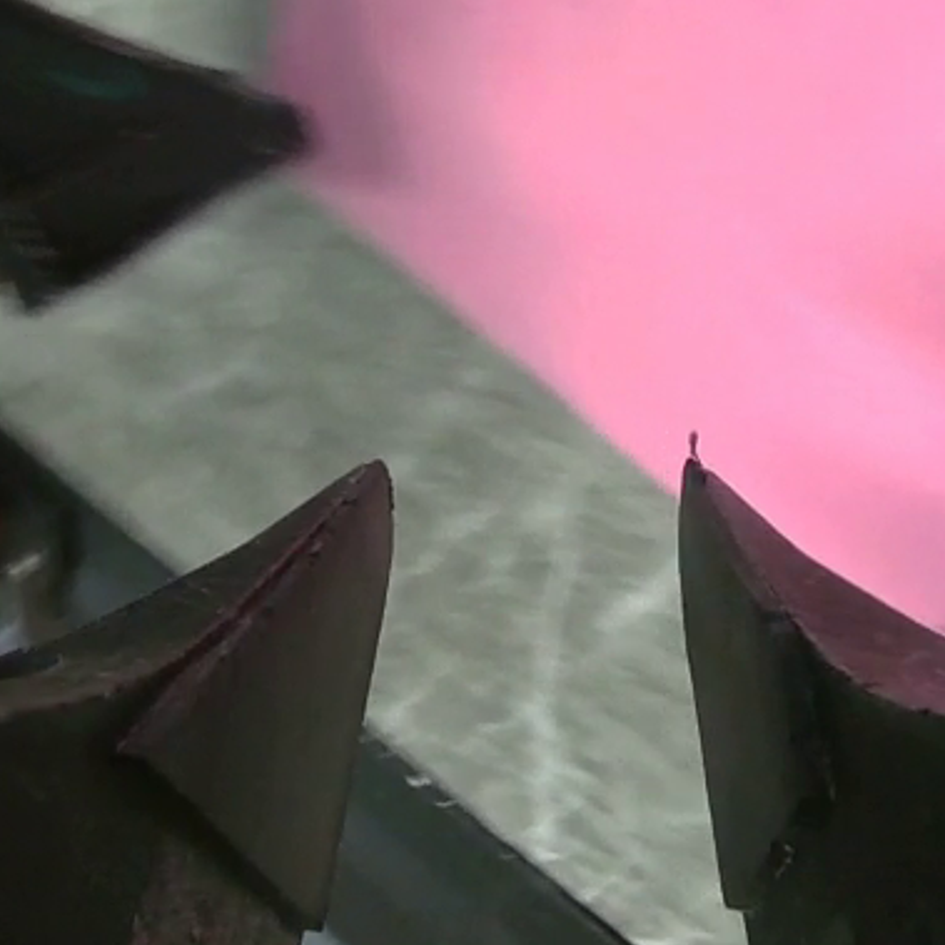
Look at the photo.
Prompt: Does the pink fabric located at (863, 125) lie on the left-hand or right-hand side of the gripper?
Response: Right, that's it.

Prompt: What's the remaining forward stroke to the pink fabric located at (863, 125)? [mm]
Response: The pink fabric located at (863, 125): 81 millimeters.

